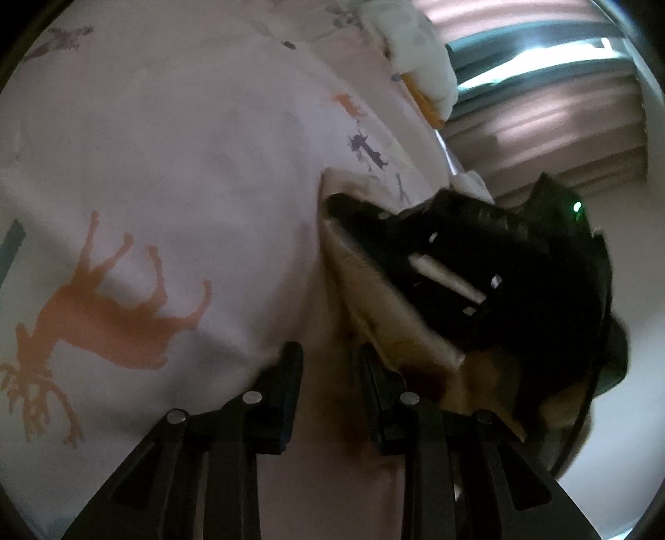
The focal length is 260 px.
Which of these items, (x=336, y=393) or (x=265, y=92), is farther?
(x=265, y=92)

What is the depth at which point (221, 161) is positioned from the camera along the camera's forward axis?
4.03 inches

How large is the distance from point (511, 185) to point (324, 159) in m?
1.653

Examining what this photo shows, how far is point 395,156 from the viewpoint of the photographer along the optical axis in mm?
352

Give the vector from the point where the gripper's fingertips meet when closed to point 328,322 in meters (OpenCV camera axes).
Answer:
(0.000, -0.014, 0.001)

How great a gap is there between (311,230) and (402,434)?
0.112m

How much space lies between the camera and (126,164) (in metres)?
0.064

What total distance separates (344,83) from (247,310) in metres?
0.385

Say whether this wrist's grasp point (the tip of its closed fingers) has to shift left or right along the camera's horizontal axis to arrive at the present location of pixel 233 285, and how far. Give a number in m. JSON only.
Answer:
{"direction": "left", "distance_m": 0.036}

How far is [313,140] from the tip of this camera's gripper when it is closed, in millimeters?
154

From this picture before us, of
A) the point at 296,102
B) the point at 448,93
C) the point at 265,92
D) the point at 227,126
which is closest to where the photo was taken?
the point at 227,126

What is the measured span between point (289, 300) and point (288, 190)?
64 mm

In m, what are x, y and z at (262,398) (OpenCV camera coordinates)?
(-0.021, 0.037, 0.074)

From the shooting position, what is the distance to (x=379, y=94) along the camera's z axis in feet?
1.252

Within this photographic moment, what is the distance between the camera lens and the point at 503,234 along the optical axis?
0.266 feet

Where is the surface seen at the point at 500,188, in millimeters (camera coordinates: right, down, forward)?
(1079, -591, 1282)

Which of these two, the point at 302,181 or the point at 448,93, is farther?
the point at 448,93

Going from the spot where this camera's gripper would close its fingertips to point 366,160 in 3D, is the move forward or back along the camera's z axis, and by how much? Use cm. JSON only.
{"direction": "forward", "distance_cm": 13.0}

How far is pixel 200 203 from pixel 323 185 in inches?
3.93

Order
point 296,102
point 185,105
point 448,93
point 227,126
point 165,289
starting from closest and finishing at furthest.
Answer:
point 165,289 → point 185,105 → point 227,126 → point 296,102 → point 448,93

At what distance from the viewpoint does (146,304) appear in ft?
0.208

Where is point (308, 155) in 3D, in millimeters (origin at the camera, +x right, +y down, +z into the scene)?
(-15, -90, 167)

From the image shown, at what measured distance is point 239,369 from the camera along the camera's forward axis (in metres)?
0.086

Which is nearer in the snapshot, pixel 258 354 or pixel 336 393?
pixel 258 354

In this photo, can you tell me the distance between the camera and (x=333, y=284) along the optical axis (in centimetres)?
14.5

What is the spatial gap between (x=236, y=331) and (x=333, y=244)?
0.252ft

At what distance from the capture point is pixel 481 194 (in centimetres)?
55.8
